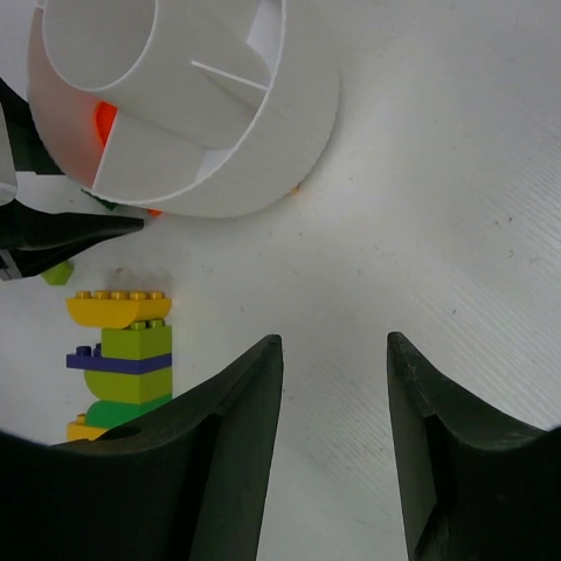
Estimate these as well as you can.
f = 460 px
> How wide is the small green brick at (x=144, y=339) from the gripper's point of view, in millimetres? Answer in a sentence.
In reality, the small green brick at (x=144, y=339) is 23 millimetres wide.
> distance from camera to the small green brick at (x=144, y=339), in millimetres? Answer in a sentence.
The distance between the lens and the small green brick at (x=144, y=339) is 299 millimetres.
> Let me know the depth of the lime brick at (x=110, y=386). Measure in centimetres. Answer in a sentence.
The camera is separated from the lime brick at (x=110, y=386) by 30.3 centimetres.
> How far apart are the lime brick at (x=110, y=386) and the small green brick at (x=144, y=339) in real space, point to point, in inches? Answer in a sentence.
The actual distance between the lime brick at (x=110, y=386) and the small green brick at (x=144, y=339) is close to 1.6 inches.
